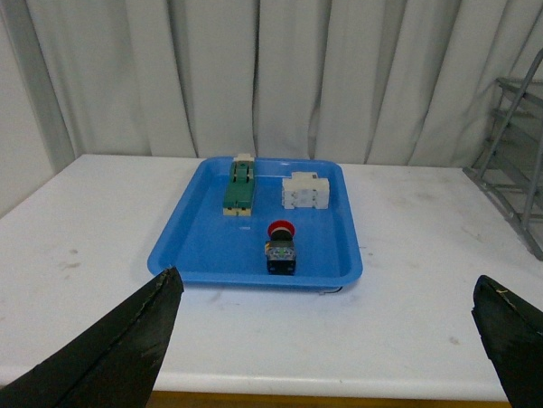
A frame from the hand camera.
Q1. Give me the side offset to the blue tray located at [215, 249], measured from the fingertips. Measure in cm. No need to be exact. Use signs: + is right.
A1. -11

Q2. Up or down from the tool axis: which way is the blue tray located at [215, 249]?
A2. down

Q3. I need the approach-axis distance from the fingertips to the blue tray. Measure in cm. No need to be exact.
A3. 32

